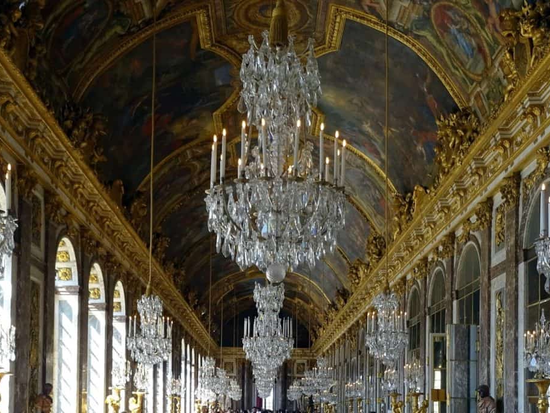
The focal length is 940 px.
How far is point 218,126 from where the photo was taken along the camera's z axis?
1112 inches

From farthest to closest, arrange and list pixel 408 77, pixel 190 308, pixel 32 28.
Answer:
pixel 190 308 > pixel 408 77 > pixel 32 28

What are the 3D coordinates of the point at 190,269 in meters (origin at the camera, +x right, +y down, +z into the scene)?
(-4.16, 3.11, 46.25)

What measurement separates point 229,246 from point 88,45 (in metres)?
10.1

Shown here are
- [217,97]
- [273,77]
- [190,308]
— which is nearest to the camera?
[273,77]

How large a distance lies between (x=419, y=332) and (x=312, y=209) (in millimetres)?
17358

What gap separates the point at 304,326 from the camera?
76707 millimetres

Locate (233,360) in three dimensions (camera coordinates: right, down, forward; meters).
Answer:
(-3.27, 12.26, 74.98)

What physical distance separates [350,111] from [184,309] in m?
22.0

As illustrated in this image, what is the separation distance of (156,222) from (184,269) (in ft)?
33.4

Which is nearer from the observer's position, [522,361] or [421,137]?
[522,361]

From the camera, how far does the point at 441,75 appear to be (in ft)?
67.3

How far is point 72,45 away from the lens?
18.9m

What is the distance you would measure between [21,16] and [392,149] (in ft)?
44.3

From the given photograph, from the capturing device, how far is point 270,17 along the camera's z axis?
22.2m

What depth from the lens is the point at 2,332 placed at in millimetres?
11094

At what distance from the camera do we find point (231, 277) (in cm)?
5764

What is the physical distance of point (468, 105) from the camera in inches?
795

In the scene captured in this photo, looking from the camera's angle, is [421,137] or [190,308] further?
[190,308]

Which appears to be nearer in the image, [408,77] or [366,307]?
[408,77]

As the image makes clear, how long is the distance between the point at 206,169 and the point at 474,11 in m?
16.4

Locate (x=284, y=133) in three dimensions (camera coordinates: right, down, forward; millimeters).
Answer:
(108, -812, 10501)

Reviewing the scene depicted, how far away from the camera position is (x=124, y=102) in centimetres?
2321
